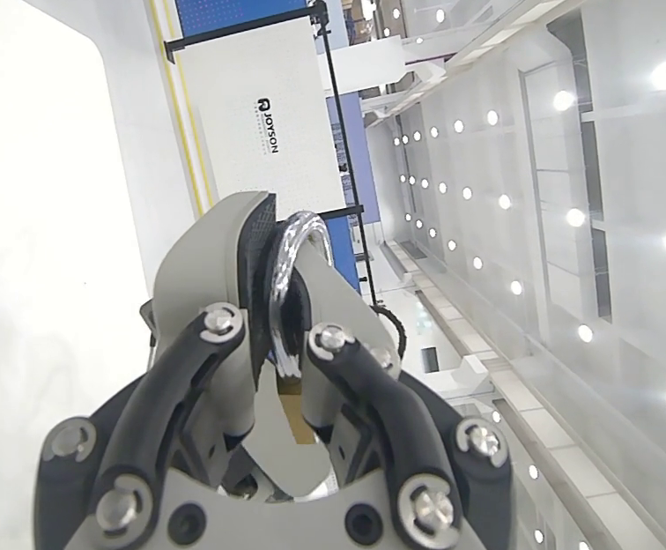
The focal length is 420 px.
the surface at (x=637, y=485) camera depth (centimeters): 729
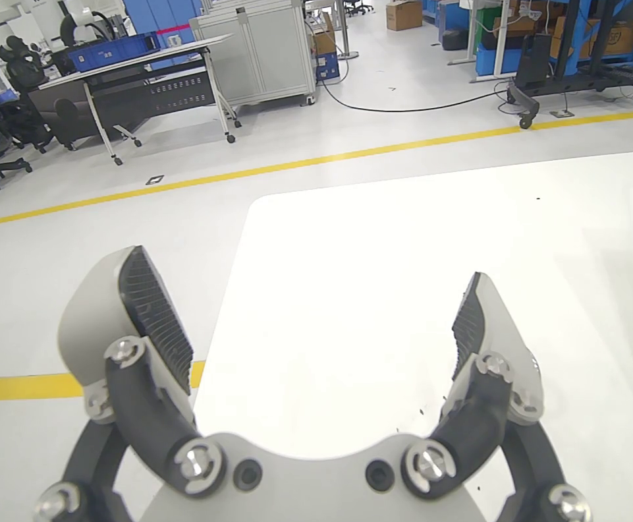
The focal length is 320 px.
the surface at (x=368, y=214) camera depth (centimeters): 44
